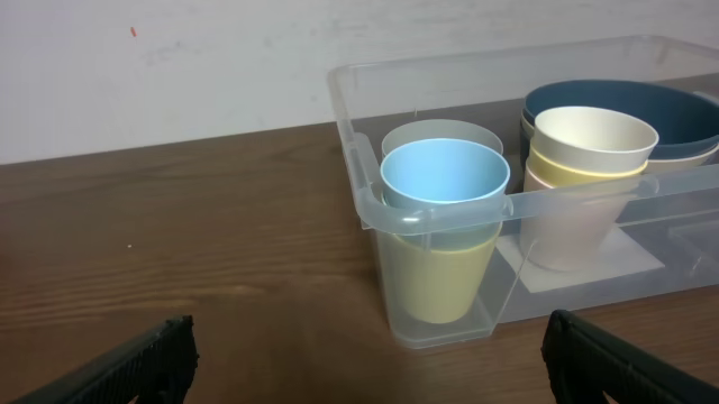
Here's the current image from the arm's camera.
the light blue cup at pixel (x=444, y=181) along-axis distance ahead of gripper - 16.9 cm
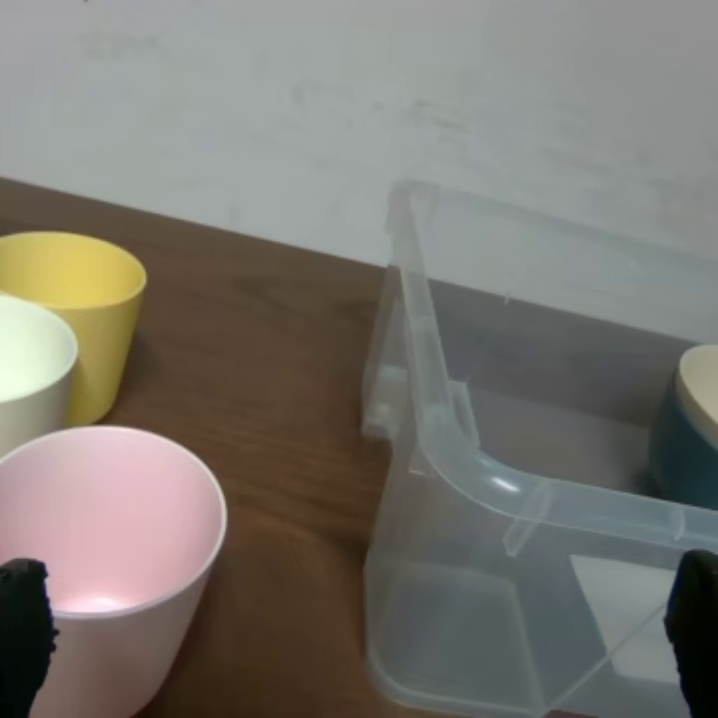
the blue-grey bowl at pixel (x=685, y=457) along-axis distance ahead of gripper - 23.1 cm
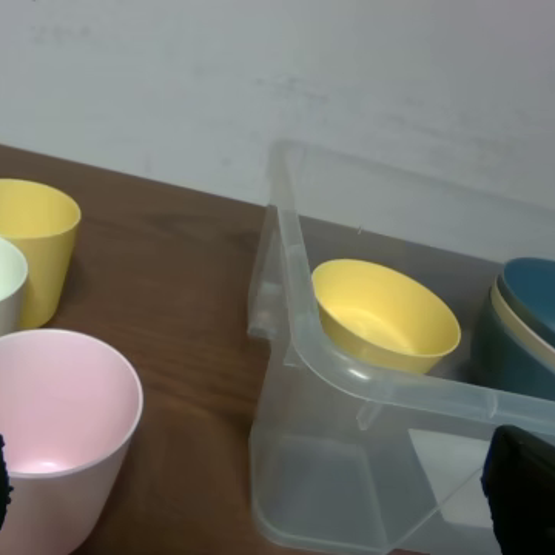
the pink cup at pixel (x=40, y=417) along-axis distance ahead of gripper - 11.9 cm
